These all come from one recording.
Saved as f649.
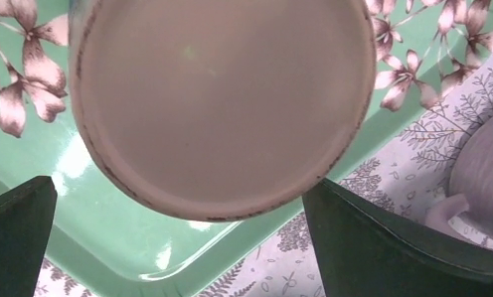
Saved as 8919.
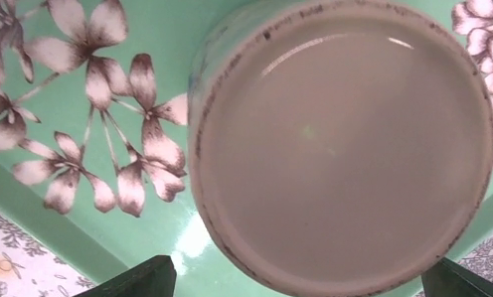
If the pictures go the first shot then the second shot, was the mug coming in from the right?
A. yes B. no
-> B. no
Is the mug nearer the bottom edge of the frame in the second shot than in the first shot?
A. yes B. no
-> A. yes
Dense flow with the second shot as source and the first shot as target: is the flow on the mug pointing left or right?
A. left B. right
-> A. left
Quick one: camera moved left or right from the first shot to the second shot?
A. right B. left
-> B. left
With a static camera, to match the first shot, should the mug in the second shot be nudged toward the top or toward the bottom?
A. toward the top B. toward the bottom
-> A. toward the top
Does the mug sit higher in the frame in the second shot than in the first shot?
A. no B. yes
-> A. no
